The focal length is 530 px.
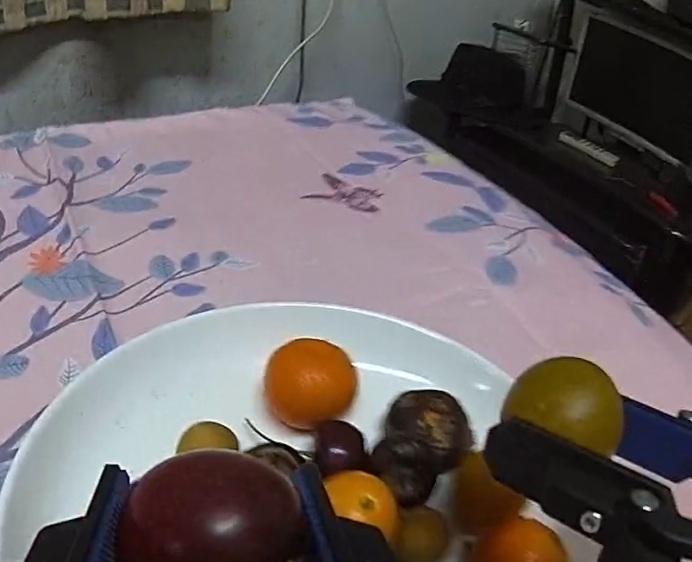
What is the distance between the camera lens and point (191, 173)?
460mm

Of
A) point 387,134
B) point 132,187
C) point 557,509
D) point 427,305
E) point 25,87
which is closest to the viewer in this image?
point 557,509

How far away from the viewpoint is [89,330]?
27.9 centimetres

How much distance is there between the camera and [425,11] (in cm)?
120.9

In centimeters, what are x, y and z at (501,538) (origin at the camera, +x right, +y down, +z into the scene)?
(6.6, 9.5, 18.3)

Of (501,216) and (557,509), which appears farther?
(501,216)

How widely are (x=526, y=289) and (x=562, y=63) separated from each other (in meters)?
1.267

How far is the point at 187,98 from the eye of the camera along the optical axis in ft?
3.286

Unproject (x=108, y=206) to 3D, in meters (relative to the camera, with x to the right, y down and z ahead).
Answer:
(-0.184, -0.063, 0.388)

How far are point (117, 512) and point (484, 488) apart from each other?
0.162 m

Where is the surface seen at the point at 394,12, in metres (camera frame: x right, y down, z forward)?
(0.151, -0.647, 1.172)

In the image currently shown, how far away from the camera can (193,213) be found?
0.404 m

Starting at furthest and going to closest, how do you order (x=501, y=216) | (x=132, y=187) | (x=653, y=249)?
(x=653, y=249), (x=501, y=216), (x=132, y=187)

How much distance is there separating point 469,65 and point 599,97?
461 millimetres

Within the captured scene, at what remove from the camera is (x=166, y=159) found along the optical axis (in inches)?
18.72

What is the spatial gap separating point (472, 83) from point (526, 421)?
1136 millimetres

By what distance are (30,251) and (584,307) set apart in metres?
0.407

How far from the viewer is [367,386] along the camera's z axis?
0.272m

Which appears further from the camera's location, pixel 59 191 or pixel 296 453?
pixel 59 191

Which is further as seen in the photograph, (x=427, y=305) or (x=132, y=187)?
(x=132, y=187)

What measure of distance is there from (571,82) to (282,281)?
4.479 feet

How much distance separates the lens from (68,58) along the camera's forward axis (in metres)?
0.806

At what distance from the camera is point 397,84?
1266 mm
